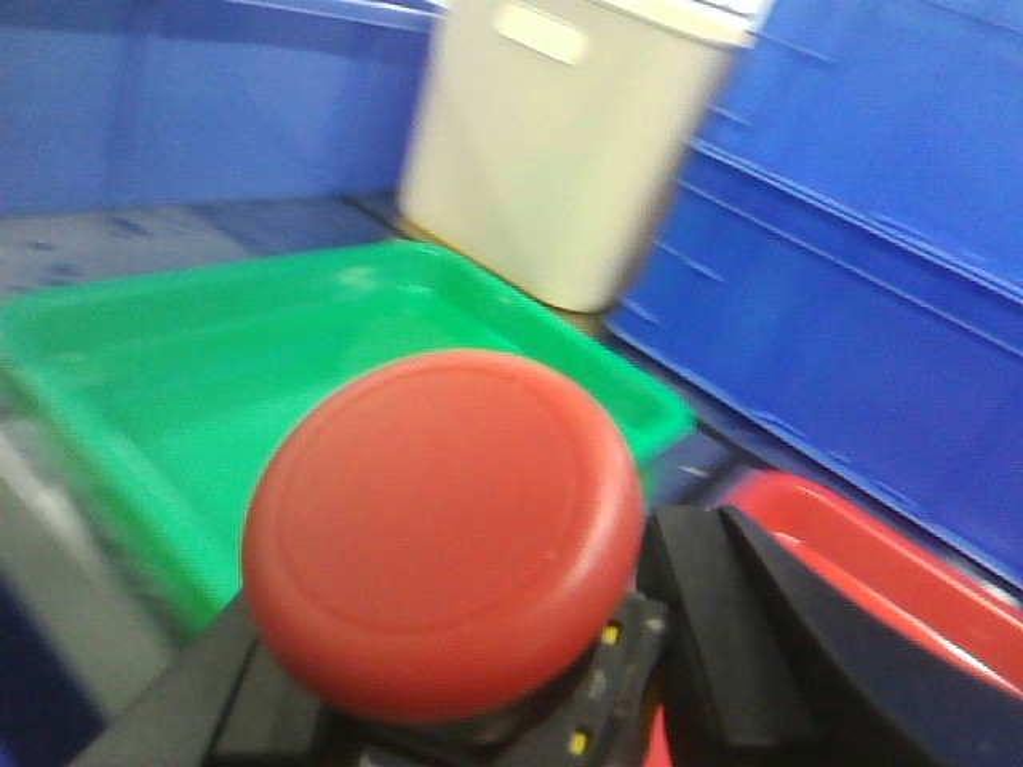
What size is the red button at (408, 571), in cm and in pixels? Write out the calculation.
Actual span ≈ 4.0 cm
Edge pixels: (300, 680), (586, 394)
Apparent span = √((586 − 300)² + (680 − 394)²) = 404 px
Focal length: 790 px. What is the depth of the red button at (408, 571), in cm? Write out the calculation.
Distance from the camera = focal length × actual span ÷ apparent span = 790 × 4.0 ÷ 404 = 7.8 cm
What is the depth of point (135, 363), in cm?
41.9
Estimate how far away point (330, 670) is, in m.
0.070
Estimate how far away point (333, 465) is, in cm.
8.2
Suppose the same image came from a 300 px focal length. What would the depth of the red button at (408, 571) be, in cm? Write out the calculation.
Distance from the camera = focal length × actual span ÷ apparent span = 300 × 4.0 ÷ 404 = 3.0 cm
